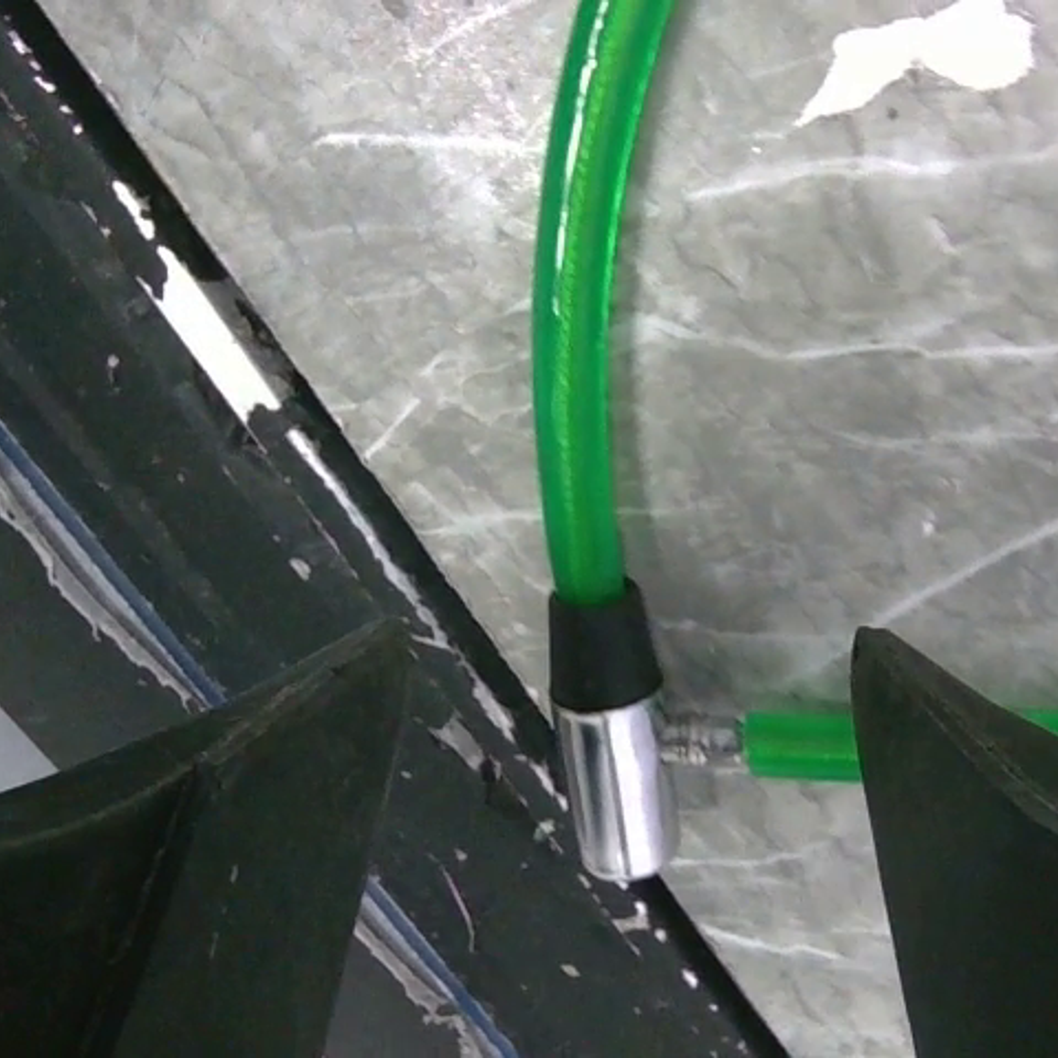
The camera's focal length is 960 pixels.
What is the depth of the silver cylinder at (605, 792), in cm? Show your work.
Real size ≈ 1.9 cm
Edges: (570, 798), (668, 782)
Size in the image = sqrt((668 - 570)^2 + (798 - 782)^2) = 99 px
Distance = focal length * real size / size in the image = 960 * 1.9 / 99 = 18.4 cm
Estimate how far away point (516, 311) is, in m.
0.168
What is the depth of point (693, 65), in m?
0.146
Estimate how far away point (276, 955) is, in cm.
10.1
